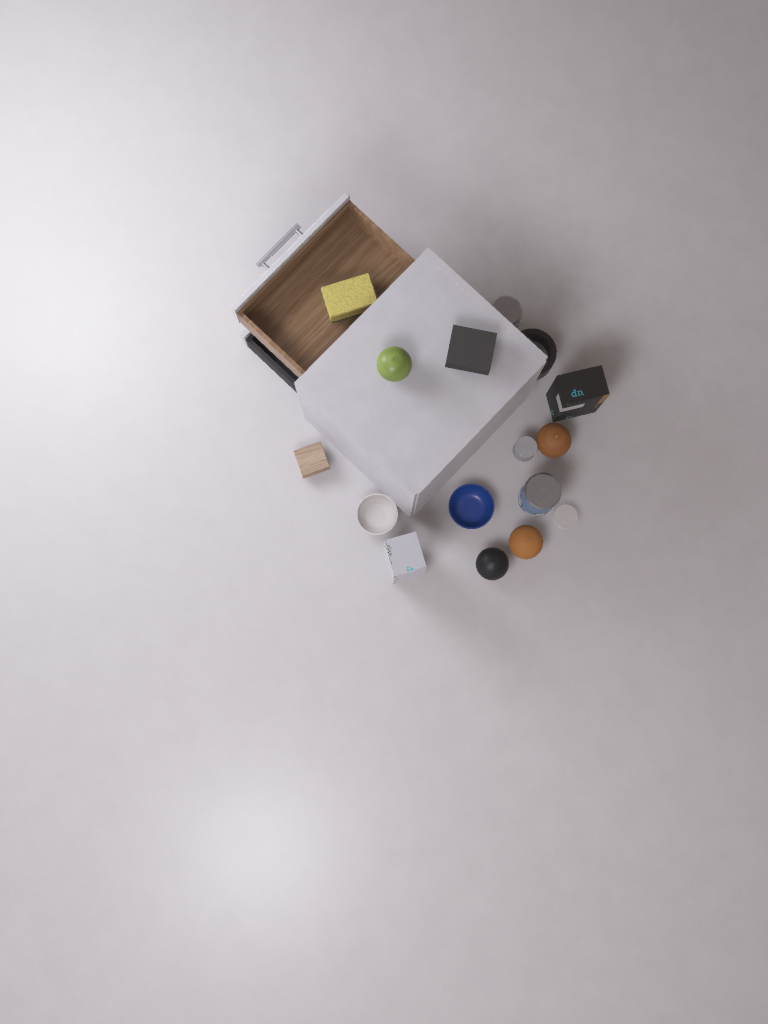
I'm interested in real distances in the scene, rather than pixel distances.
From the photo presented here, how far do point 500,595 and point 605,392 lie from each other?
0.46 metres

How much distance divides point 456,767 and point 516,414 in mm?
728

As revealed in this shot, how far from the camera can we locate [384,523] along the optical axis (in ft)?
8.02

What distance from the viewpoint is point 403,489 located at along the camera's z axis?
2.19 meters

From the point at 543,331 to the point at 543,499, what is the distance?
0.36 meters

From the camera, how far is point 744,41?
8.506 feet

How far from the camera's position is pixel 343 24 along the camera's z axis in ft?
8.51

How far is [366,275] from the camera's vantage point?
2257mm

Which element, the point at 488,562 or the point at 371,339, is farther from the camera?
the point at 488,562

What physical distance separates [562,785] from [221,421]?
1.01 m

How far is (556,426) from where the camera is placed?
7.931ft

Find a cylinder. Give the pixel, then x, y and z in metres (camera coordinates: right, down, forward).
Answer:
(524, 448), at (0.284, -0.128, 2.422)

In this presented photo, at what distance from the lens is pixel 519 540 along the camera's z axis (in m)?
2.38

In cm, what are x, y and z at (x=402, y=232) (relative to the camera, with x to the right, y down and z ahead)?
(3.9, -59.0, 253.2)

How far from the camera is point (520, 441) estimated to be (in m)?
2.42

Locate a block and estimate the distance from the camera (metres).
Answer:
(312, 460), 2.430 metres

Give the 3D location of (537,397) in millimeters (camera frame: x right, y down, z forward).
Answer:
(318, -237, 2486)

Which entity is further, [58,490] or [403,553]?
[58,490]
